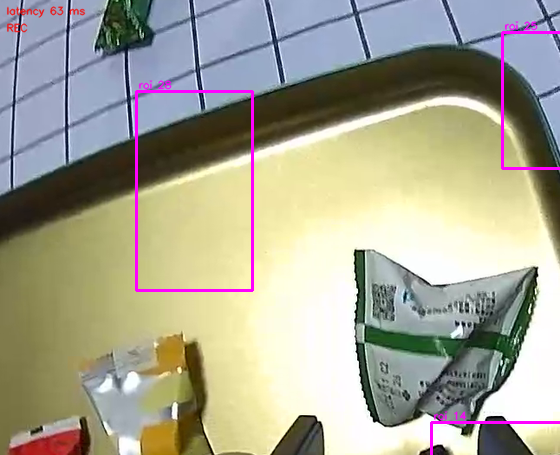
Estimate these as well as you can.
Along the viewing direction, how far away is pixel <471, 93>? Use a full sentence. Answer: Pixel <471, 93> lies at roughly 252 mm from the camera.
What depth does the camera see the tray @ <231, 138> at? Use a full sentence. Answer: The tray @ <231, 138> appears at a camera distance of 278 mm.
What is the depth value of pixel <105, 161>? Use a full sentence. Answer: The camera sees pixel <105, 161> at a depth of 280 mm.
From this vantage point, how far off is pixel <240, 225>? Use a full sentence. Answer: The camera depth at pixel <240, 225> is 271 mm.
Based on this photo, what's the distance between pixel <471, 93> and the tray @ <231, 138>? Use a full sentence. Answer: The direct distance between pixel <471, 93> and the tray @ <231, 138> works out to 102 mm.
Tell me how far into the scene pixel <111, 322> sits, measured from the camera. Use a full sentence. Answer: The camera sees pixel <111, 322> at a depth of 277 mm.
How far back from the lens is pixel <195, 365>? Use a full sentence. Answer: In this image, the depth of pixel <195, 365> is roughly 259 mm.
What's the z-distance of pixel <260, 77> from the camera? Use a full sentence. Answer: The distance between the lens and pixel <260, 77> is 301 mm.
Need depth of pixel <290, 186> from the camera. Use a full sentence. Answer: Along the camera's viewing axis, pixel <290, 186> is 268 mm out.
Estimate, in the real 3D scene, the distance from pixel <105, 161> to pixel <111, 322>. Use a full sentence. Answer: Measured point to point, pixel <105, 161> and pixel <111, 322> are 70 mm apart.
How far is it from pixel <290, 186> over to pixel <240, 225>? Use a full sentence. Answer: Measured in 3D, the distance from pixel <290, 186> to pixel <240, 225> is 27 mm.
